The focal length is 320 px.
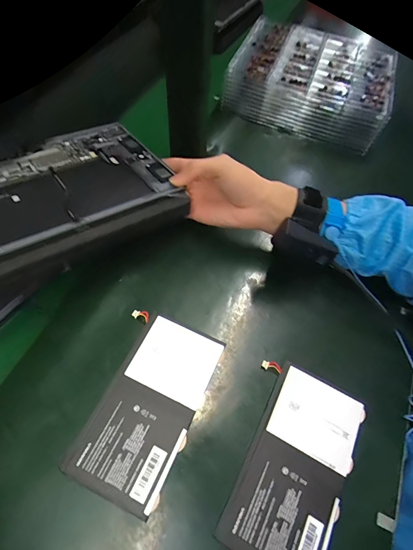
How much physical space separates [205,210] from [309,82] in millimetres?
284

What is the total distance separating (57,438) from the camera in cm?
29.8

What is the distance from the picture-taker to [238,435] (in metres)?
0.312

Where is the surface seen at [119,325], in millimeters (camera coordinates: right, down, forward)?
(-98, 57, 359)

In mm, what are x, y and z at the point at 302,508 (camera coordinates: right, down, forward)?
(86, 209, 287)

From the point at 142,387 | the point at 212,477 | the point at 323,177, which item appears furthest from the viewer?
the point at 323,177

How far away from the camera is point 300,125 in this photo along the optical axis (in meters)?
0.531

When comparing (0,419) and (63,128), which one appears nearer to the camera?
(0,419)

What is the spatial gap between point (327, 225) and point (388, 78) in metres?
0.304

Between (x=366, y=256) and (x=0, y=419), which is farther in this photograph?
(x=366, y=256)

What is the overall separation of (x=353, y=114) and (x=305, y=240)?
0.264 metres

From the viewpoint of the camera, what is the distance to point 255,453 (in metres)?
0.305

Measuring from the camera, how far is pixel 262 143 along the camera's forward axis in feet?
1.884

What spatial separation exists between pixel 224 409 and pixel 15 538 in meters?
0.203

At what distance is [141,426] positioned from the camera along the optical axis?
0.308m

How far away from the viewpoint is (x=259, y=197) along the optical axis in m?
0.361

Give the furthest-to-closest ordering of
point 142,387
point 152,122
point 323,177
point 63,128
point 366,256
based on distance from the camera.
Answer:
point 63,128 > point 323,177 > point 152,122 > point 366,256 > point 142,387

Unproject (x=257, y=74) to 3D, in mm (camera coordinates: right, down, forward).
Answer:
(79, -311, 497)

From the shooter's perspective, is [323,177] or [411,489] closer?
[411,489]

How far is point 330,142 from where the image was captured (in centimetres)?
53.1

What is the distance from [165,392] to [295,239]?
0.683 ft

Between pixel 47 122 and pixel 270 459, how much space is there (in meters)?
0.840

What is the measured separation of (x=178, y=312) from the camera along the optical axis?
373mm
